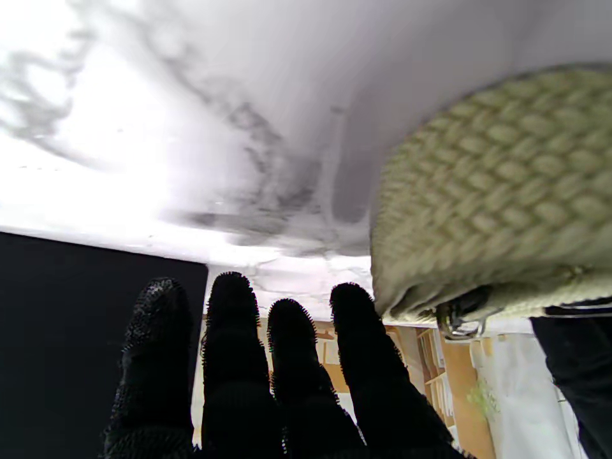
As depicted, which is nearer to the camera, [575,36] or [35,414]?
[575,36]

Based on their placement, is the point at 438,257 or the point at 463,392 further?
the point at 463,392

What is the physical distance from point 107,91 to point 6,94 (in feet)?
0.07

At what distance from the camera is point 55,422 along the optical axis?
0.518ft

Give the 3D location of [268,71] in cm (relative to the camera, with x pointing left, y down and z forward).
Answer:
(0.7, -2.8, 6.3)

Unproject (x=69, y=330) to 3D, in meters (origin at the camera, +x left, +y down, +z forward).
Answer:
(0.112, 0.048, 0.169)

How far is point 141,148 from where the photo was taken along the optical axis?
9.0cm

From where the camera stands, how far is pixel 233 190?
11.2cm

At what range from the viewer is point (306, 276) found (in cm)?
23.3

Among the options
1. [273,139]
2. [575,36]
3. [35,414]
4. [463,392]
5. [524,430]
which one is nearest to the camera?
[575,36]

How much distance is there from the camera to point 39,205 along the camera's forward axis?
0.13 metres

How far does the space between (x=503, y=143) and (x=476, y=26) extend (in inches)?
0.72

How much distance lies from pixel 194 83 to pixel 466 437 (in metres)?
1.07

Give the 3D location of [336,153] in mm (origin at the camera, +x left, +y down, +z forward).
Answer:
(-8, -19, 88)

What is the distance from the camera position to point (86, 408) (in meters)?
0.16

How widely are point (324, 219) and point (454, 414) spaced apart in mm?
966

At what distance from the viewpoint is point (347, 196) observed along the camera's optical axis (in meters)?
0.11

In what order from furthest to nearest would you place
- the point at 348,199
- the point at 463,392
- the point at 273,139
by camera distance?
the point at 463,392 → the point at 348,199 → the point at 273,139

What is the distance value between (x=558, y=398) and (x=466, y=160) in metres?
1.42

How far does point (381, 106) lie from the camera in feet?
0.23

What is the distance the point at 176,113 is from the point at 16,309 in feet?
0.49

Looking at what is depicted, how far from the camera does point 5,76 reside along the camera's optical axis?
67 millimetres

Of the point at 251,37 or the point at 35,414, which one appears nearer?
the point at 251,37
